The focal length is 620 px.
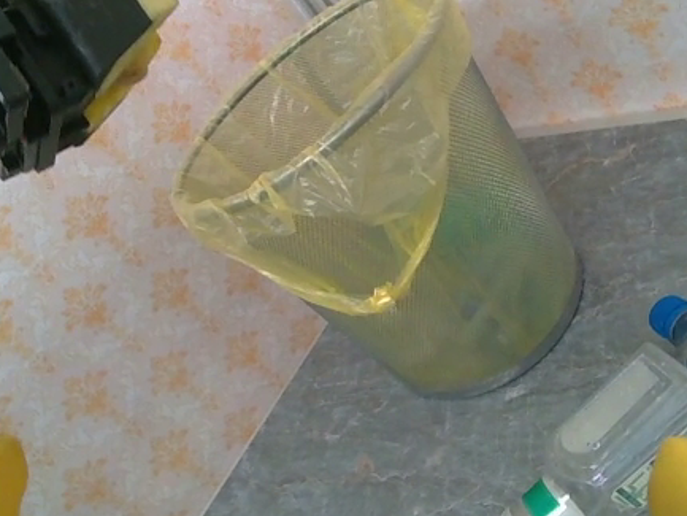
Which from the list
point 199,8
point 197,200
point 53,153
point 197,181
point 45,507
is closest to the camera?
point 53,153

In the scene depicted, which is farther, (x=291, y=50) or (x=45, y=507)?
(x=45, y=507)

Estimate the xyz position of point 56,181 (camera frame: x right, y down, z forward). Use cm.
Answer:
(-29.3, -7.8, 62.5)

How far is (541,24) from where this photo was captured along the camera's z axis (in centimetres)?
66.3

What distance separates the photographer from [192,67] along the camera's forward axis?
70.9cm

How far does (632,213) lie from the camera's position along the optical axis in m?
0.568

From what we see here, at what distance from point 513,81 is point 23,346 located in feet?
2.042

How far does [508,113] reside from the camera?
79.5cm

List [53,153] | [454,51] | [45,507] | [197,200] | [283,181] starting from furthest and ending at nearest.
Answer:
[45,507] → [197,200] → [454,51] → [283,181] → [53,153]

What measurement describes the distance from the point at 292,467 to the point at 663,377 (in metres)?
0.375

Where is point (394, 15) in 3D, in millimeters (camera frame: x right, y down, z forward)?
(43, -206, 518)

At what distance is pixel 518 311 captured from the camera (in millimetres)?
491

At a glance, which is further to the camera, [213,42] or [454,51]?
[213,42]

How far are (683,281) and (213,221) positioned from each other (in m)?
0.365

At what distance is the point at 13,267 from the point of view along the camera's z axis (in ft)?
1.983

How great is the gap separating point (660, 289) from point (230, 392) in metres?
0.493

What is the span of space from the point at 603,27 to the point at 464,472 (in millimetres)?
457

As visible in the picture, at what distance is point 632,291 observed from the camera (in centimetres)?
51.3

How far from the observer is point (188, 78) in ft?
2.316

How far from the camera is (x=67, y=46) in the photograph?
0.777 ft

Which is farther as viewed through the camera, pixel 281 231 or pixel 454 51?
pixel 454 51

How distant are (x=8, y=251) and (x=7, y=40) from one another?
0.442 m

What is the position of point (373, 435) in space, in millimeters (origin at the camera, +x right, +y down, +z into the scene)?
(28, 166, 586)
